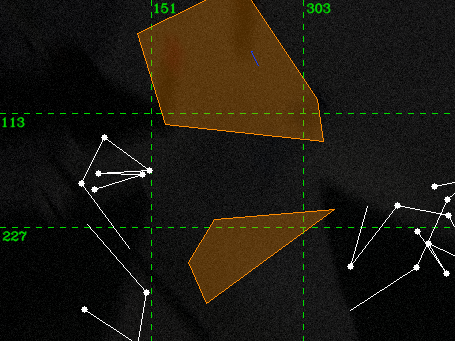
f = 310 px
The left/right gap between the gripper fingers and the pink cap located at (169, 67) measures 79 mm to the left.
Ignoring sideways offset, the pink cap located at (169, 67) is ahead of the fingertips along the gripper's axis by 205 mm.
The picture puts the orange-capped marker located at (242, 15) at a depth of 414 mm.
